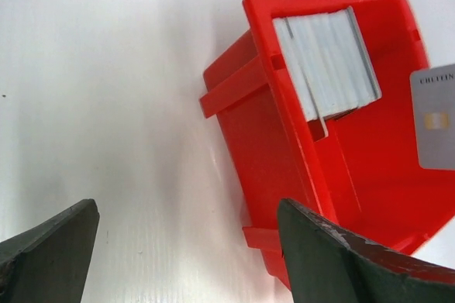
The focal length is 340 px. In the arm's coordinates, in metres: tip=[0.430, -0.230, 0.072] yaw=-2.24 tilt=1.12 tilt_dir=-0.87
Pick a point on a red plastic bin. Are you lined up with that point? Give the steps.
Red plastic bin: at (351, 173)
Going straight down, the gripper lands at: (150, 213)
Error right in the picture ≈ 0.162 m
Error up in the picture ≈ 0.032 m
Picture right, in the arm's axes = (cos(yaw), sin(yaw)) = (cos(-2.24), sin(-2.24)) = (-0.620, -0.784)
Picture up, in the arm's axes = (-sin(yaw), cos(yaw)) = (0.784, -0.620)
Move = error right · picture right + error up · picture up = 0.162 · (-0.620, -0.784) + 0.032 · (0.784, -0.620) = (-0.075, -0.147) m
Target = tip + move = (0.430, -0.230) + (-0.075, -0.147) = (0.355, -0.377) m
Distance to move = √((-0.075)² + (-0.147)²) = 0.165 m
Lined up (within 0.02 m)? 0.165 ≥ 0.02, so no
